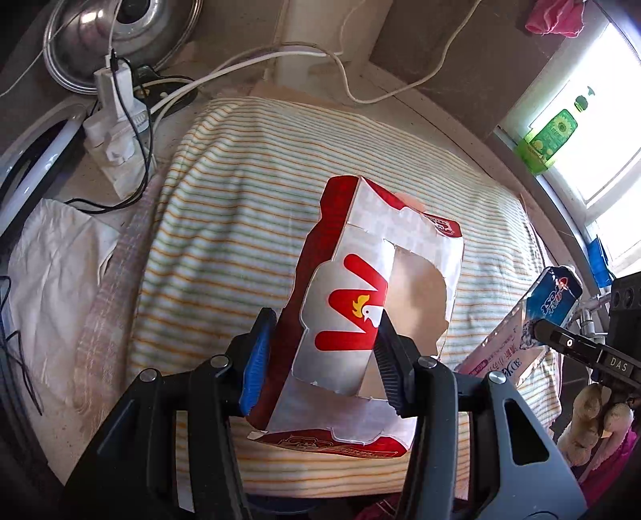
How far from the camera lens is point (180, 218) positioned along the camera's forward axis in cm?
18.1

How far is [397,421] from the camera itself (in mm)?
90

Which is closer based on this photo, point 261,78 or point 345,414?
point 345,414

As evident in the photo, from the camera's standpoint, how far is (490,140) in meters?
0.400

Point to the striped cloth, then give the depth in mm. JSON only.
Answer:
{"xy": [248, 223], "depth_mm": 197}

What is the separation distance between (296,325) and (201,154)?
0.209 m

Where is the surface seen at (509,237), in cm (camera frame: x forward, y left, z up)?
(30.2, -29.0, 2.6)

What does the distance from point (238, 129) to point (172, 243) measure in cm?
15.5

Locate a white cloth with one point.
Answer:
(52, 288)

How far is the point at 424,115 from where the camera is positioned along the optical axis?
45.3 cm

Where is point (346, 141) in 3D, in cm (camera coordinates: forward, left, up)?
(28.4, -3.1, 14.0)

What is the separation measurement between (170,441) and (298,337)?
62mm

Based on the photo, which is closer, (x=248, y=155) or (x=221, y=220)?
(x=221, y=220)

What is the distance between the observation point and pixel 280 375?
88mm

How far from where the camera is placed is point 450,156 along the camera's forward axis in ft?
1.193

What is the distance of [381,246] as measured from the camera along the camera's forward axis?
11.3cm

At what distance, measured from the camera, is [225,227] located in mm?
190

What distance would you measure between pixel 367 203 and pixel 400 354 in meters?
0.073

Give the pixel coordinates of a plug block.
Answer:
(116,132)

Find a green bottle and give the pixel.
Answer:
(549,136)

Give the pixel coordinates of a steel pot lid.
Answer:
(120, 36)

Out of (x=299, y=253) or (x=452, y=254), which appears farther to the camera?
(x=299, y=253)
